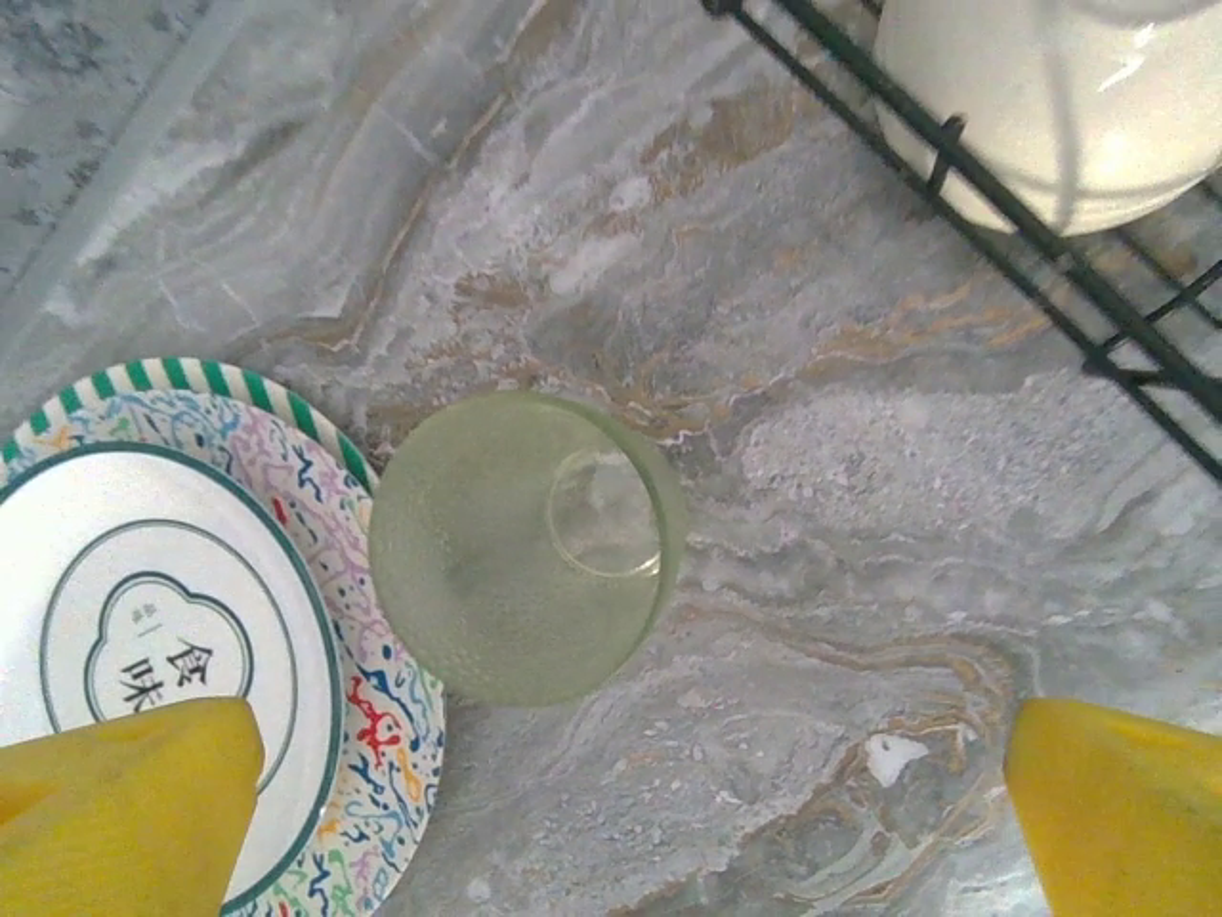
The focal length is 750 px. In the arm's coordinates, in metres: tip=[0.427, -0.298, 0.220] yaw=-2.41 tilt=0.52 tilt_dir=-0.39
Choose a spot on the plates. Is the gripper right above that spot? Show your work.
Plates: at (155, 652)
Going straight down, the gripper lands at: (754, 559)
Gap right in the picture ≈ -0.255 m
Gap up in the picture ≈ -0.045 m
Picture right, in the arm's axes = (cos(yaw), sin(yaw)) = (cos(-2.41), sin(-2.41)) = (-0.744, -0.668)
Picture up, in the arm's axes = (-sin(yaw), cos(yaw)) = (0.668, -0.744)
Move = gap right · picture right + gap up · picture up = -0.255 · (-0.744, -0.668) + (-0.045) · (0.668, -0.744) = (0.160, 0.204) m
New position = tip + move = (0.427, -0.298) + (0.160, 0.204) = (0.587, -0.094) m
Distance to move = √(0.160² + 0.204²) = 0.259 m
Lined up (within 0.02 m)? 0.259 ≥ 0.02, so no
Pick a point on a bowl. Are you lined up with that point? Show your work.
Bowl: at (1070, 98)
Going straight down, the gripper lands at: (754, 559)
Gap right in the picture ≈ 0.085 m
Gap up in the picture ≈ 0.128 m
Picture right, in the arm's axes = (cos(yaw), sin(yaw)) = (cos(-2.41), sin(-2.41)) = (-0.744, -0.668)
Picture up, in the arm's axes = (-sin(yaw), cos(yaw)) = (0.668, -0.744)
Move = gap right · picture right + gap up · picture up = 0.085 · (-0.744, -0.668) + 0.128 · (0.668, -0.744) = (0.022, -0.152) m
New position = tip + move = (0.427, -0.298) + (0.022, -0.152) = (0.449, -0.450) m
Distance to move = √(0.022² + (-0.152)²) = 0.154 m
Lined up (within 0.02 m)? 0.154 ≥ 0.02, so no
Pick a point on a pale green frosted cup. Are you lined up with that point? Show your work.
Pale green frosted cup: at (518, 554)
Going straight down, the gripper lands at: (754, 559)
Gap right in the picture ≈ -0.050 m
Gap up in the picture ≈ 0.013 m
Picture right, in the arm's axes = (cos(yaw), sin(yaw)) = (cos(-2.41), sin(-2.41)) = (-0.744, -0.668)
Picture up, in the arm's axes = (-sin(yaw), cos(yaw)) = (0.668, -0.744)
Move = gap right · picture right + gap up · picture up = -0.050 · (-0.744, -0.668) + 0.013 · (0.668, -0.744) = (0.046, 0.024) m
New position = tip + move = (0.427, -0.298) + (0.046, 0.024) = (0.473, -0.274) m
Distance to move = √(0.046² + 0.024²) = 0.052 m
Lined up (within 0.02 m)? 0.052 ≥ 0.02, so no
